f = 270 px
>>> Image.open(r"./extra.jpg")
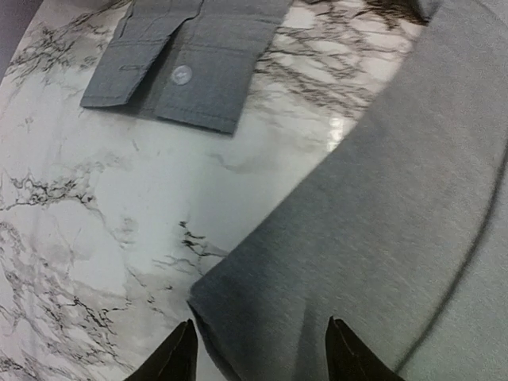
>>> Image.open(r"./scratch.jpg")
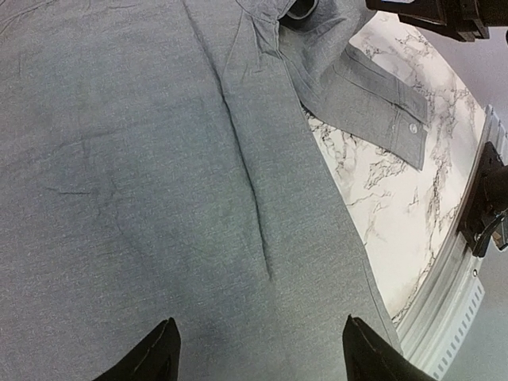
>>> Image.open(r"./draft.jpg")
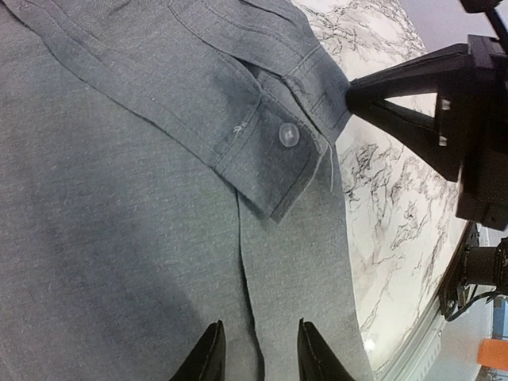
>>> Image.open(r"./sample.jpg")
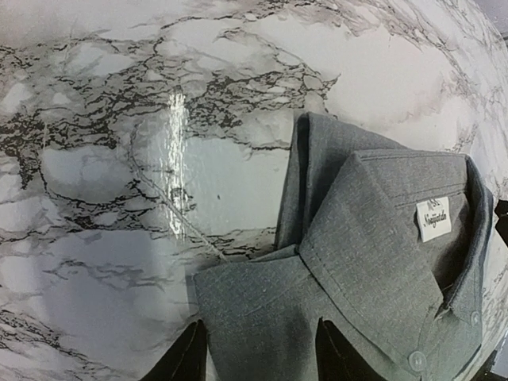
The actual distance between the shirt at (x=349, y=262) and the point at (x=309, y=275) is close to 0.02 m.
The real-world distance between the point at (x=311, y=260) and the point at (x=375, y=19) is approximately 0.18 m.
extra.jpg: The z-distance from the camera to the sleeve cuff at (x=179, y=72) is 0.15 m.
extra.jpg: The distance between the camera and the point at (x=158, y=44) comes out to 0.15 m.
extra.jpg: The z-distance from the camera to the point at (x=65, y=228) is 0.14 m.
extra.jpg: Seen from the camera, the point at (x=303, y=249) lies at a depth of 0.13 m.
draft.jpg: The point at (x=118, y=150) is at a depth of 0.13 m.
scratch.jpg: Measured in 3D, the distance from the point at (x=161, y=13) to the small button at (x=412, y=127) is 0.31 m.
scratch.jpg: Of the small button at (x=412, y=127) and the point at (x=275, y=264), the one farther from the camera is the small button at (x=412, y=127).
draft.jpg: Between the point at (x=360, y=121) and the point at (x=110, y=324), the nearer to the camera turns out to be the point at (x=110, y=324).
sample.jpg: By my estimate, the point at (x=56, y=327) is 0.08 m from the camera.
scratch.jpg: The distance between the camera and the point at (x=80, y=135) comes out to 0.18 m.
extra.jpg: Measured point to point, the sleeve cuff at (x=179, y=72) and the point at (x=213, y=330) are 0.15 m apart.
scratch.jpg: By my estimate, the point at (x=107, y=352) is 0.15 m from the camera.
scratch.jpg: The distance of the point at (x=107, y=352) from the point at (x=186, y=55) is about 0.26 m.
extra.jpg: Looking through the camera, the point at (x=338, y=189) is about 0.13 m away.
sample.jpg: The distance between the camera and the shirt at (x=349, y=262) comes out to 0.11 m.
